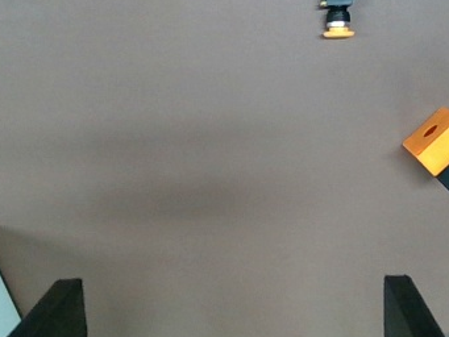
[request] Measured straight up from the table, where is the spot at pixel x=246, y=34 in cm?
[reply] 0.0 cm.
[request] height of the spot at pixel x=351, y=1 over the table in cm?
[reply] 2.5 cm.
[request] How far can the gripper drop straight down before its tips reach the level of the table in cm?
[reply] 50.5 cm.
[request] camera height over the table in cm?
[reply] 65.9 cm.
